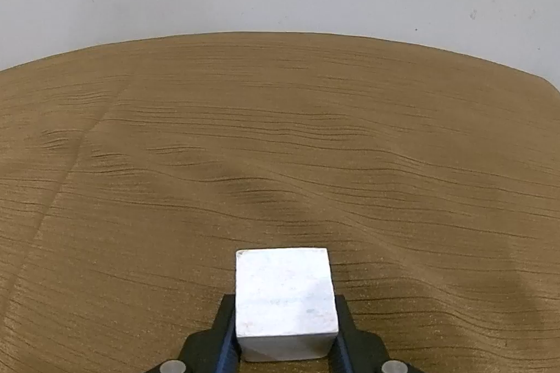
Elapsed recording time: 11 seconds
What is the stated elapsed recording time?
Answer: 11 seconds
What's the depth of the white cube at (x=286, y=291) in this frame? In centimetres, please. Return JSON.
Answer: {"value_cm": 10.0}
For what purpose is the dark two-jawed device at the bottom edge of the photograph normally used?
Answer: It is normally used to grasp and hold objects.
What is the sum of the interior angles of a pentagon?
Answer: 540 degrees
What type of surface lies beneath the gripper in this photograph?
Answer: A surface covered in brown fabric
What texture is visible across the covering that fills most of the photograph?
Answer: It has many thin, roughly horizontal creases or ridges.
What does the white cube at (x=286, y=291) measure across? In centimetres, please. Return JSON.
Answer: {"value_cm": 3.0}
